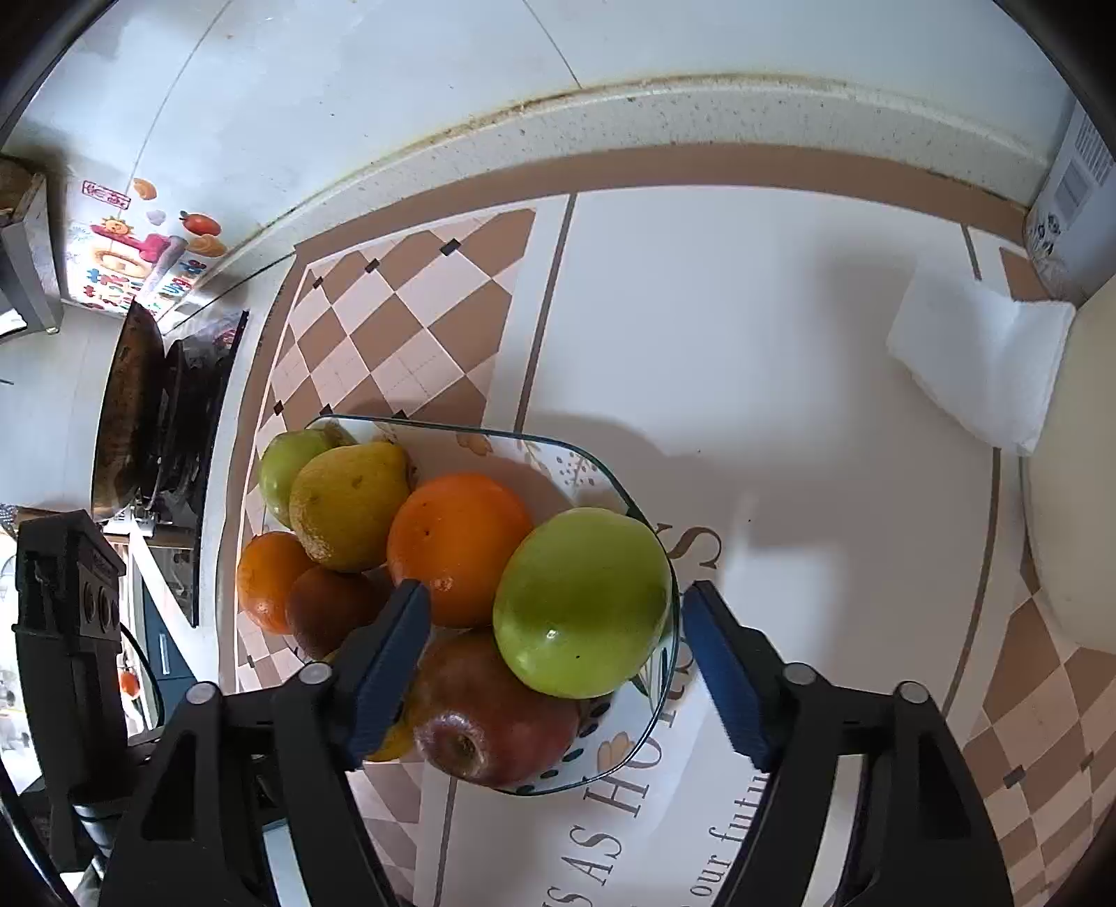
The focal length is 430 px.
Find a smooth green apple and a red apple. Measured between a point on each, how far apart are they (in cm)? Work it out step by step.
Smooth green apple: pixel (583, 596), depth ≈ 10.6 cm
Red apple: pixel (486, 728), depth ≈ 12.0 cm
Difference in the image plane ≈ 5.8 cm
Depth difference = 12.0 - 10.6 = 1.4 cm
Total distance = sqrt(difference in the image plane^2 + depth difference^2) = sqrt(5.8^2 + 1.4^2) = 6.0 cm
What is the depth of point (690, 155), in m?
0.184
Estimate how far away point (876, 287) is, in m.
0.139
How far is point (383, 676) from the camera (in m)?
0.083
